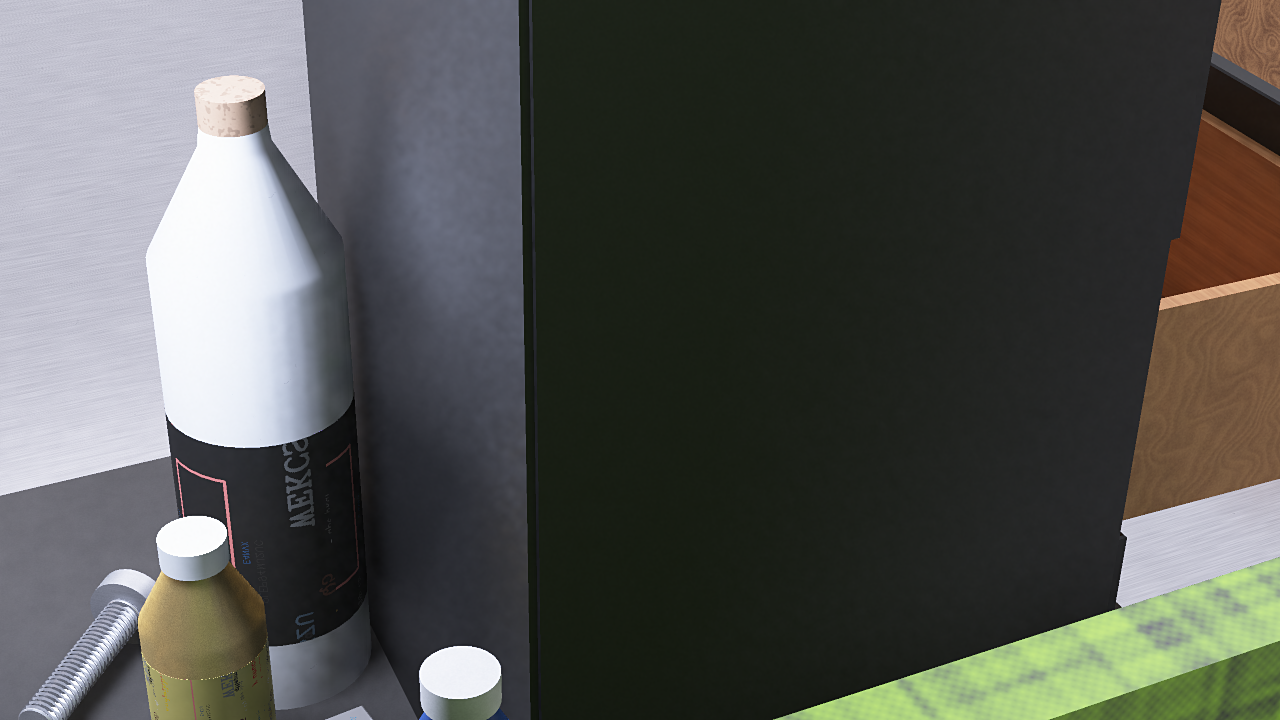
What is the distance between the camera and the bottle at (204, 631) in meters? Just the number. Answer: 0.858
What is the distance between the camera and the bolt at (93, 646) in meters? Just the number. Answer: 0.973
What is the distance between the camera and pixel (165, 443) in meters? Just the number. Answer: 2.503
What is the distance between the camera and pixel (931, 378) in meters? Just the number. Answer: 0.773
